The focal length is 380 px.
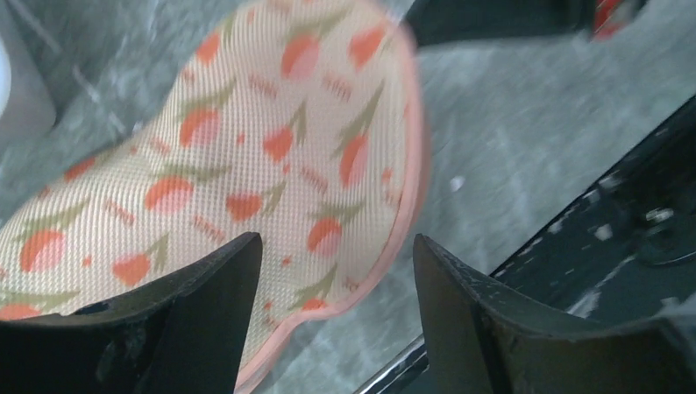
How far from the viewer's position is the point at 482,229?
29.6 cm

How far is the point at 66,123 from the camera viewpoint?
0.27m

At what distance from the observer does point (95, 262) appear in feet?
0.76

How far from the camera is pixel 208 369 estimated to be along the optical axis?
9.7 centimetres

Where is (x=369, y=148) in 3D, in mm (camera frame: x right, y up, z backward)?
(11, 24, -188)

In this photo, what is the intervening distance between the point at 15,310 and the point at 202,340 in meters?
0.21

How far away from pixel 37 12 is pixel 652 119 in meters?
0.49

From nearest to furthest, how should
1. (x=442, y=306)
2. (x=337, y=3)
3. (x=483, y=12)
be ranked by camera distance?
(x=442, y=306) → (x=483, y=12) → (x=337, y=3)

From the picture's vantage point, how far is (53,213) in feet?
0.75

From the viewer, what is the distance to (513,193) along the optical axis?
299 millimetres

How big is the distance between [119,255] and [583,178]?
34.4 cm

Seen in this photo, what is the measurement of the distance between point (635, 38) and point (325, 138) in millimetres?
293

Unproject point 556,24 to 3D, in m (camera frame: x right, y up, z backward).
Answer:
(0.090, 0.075, -0.161)

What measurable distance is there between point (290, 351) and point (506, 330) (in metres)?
0.25

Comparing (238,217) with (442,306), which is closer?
(442,306)

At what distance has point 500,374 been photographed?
6.4cm

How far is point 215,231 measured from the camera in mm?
231

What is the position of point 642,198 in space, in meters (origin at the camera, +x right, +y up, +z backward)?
(0.241, -0.001, -0.304)

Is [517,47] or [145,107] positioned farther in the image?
[517,47]

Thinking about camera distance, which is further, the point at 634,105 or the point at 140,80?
the point at 634,105

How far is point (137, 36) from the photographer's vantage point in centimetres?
27.9

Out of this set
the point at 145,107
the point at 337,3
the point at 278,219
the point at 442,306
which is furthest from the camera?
the point at 145,107

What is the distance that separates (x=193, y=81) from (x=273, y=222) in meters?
0.10
